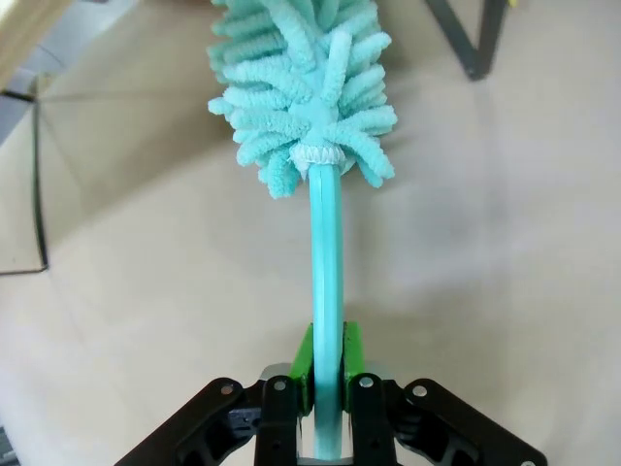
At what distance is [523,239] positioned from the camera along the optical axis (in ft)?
0.493

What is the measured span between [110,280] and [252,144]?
8.68 inches

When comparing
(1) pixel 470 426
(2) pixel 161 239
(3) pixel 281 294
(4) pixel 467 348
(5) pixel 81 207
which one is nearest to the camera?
(1) pixel 470 426

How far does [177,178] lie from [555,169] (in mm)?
237

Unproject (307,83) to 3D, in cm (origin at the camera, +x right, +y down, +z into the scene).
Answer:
(0.2, -6.1, 12.6)

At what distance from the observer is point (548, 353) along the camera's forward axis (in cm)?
14.4

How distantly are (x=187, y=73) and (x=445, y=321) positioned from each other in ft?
0.783

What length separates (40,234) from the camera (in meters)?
0.333

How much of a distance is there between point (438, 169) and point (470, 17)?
0.092 meters

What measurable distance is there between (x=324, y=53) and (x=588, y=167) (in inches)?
5.48

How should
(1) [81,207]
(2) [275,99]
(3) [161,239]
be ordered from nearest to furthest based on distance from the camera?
1. (2) [275,99]
2. (3) [161,239]
3. (1) [81,207]

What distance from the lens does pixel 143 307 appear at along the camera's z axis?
10.40 inches

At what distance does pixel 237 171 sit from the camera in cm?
22.0

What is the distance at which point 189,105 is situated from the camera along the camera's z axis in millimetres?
233

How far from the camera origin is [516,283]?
15.2cm

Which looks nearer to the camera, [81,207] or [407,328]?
[407,328]

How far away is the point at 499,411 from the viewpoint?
0.155 m

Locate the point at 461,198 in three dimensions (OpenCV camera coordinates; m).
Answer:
(0.080, -0.022, 0.164)

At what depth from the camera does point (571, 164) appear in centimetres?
13.6

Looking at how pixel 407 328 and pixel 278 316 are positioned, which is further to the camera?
pixel 278 316

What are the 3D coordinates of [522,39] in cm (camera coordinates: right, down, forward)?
(11.9, -10.9, 14.1)

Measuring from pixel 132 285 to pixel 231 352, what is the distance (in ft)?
0.352
